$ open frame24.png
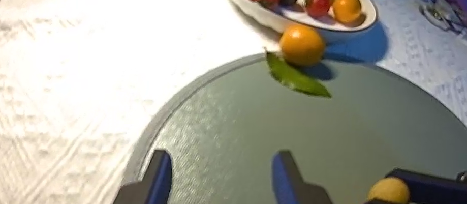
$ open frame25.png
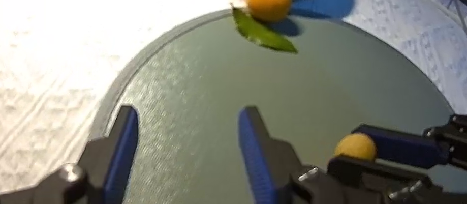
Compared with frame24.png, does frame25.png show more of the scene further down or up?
down
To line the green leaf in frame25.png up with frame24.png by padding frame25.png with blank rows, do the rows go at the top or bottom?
top
